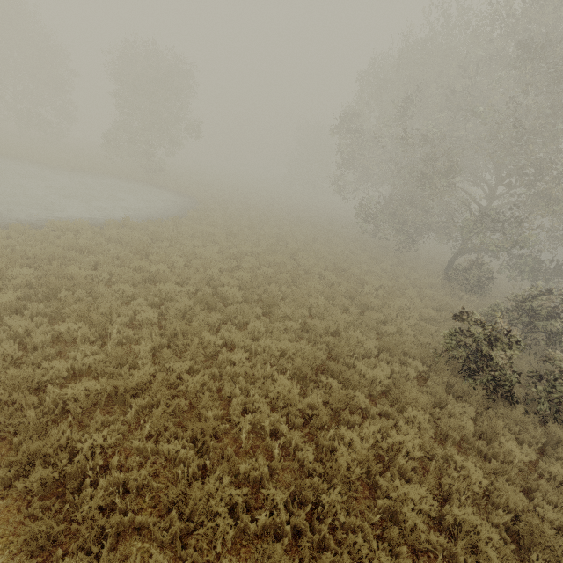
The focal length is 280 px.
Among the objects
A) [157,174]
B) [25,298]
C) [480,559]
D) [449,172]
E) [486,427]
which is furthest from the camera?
[157,174]

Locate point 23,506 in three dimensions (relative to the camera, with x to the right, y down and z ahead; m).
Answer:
(-3.44, 2.99, 3.75)

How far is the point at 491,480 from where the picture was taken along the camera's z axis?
5723 mm

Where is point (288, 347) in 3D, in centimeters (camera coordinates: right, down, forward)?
(19, 188, 806)

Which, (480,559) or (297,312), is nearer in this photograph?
(480,559)

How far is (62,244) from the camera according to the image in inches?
392

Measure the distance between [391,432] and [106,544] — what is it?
17.4 ft

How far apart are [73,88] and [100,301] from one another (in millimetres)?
33916

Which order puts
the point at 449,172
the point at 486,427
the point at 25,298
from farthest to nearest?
the point at 449,172, the point at 25,298, the point at 486,427

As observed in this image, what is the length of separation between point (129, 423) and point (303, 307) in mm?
6544

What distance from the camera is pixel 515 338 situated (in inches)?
302

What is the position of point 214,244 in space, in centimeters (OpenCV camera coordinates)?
(-352, -196, 1473)

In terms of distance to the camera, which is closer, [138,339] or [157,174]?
[138,339]

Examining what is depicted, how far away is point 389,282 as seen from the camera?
49.8ft

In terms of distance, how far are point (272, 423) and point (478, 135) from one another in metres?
22.8

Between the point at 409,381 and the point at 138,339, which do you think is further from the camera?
the point at 409,381

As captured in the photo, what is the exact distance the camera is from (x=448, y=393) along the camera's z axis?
830 centimetres

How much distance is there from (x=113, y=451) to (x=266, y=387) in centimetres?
300

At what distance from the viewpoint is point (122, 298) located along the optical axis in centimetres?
838

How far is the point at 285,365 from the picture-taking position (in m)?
7.07

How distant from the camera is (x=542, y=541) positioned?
4.53 meters

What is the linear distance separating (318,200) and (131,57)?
33192mm
